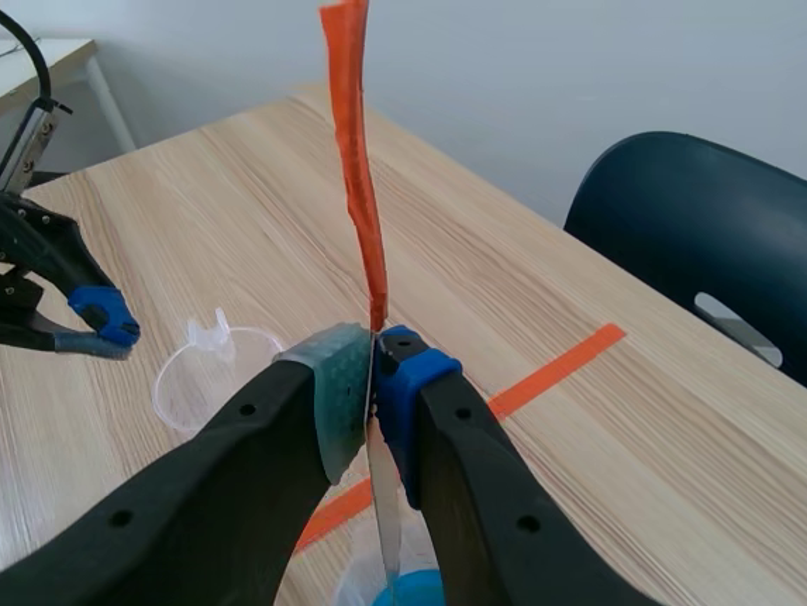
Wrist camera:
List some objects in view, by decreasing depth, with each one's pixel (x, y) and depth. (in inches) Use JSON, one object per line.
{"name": "clear plastic cup", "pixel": [196, 381], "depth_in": 16.2}
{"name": "orange tape strip", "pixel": [345, 506], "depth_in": 15.7}

